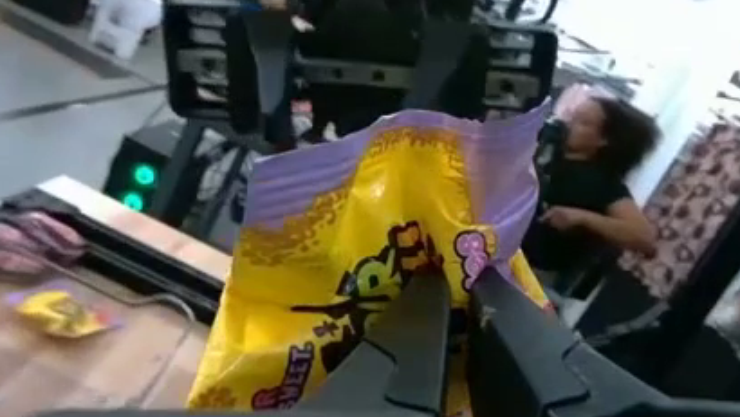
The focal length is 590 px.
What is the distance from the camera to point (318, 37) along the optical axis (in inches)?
10.85

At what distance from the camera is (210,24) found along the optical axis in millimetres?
273

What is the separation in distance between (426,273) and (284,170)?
0.113ft

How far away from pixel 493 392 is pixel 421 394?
20mm

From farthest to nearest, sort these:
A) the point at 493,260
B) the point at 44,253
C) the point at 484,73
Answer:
the point at 44,253 > the point at 484,73 > the point at 493,260

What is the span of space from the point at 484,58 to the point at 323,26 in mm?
77

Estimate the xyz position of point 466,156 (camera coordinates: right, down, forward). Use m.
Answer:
(0.019, -0.010, 0.111)

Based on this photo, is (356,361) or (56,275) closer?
(356,361)

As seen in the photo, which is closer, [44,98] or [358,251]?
[358,251]

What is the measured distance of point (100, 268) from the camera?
2.209 feet

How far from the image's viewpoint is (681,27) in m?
4.274

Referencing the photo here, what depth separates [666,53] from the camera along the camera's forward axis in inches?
172.12

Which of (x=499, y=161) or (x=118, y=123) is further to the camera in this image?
(x=118, y=123)

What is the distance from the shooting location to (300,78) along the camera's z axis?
276mm

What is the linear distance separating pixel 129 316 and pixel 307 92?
44.5 centimetres

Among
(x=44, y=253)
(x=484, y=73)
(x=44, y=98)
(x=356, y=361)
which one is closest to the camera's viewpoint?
(x=356, y=361)

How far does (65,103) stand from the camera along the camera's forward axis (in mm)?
3666

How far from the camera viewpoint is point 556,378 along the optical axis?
65 millimetres

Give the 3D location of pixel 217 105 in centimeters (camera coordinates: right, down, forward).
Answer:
(-7.5, -5.1, 29.3)

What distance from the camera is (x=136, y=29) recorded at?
487.0 cm

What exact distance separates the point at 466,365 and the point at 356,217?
1.29 inches

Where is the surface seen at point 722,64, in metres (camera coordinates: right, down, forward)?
(2.611, -1.068, 4.138)

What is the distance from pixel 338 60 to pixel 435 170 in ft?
0.590
